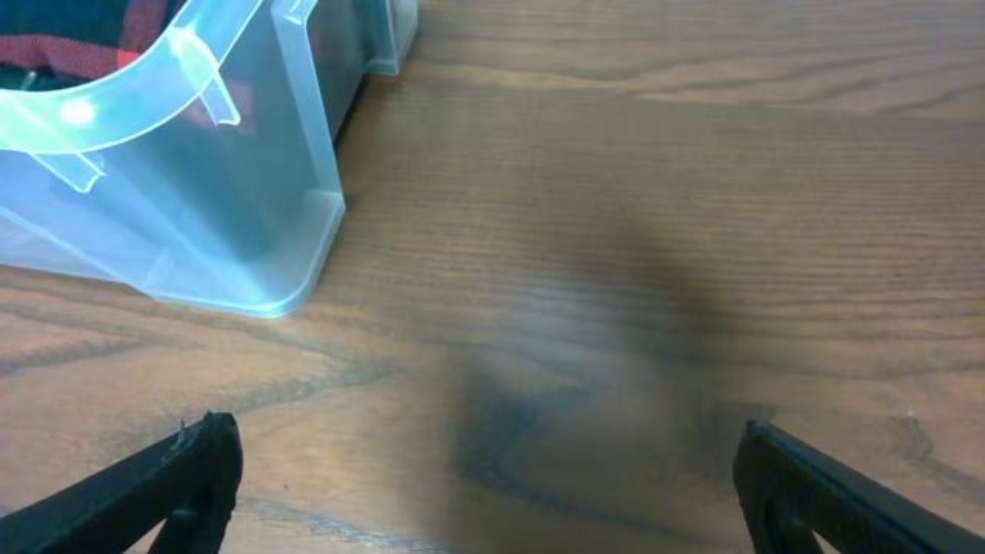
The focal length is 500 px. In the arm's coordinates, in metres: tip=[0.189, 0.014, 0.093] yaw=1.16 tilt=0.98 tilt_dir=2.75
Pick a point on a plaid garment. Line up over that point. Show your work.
Plaid garment: pixel (70, 39)
Where the gripper would land: (496, 517)
Error right in the picture ≈ -0.164 m
Error up in the picture ≈ 0.160 m
Picture right, in the arm's axes = (cos(yaw), sin(yaw)) = (cos(1.16), sin(1.16)) = (0.399, 0.917)
Picture up, in the arm's axes = (-sin(yaw), cos(yaw)) = (-0.917, 0.399)
Move = error right × picture right + error up × picture up = -0.164 × (0.399, 0.917) + 0.160 × (-0.917, 0.399) = (-0.212, -0.087) m
Goal = tip + move = (0.189, 0.014) + (-0.212, -0.087) = (-0.023, -0.073) m
Distance to move = √((-0.212)² + (-0.087)²) = 0.229 m
Lined up to begin with (within 0.02 m)? 0.229 ≥ 0.02, so no
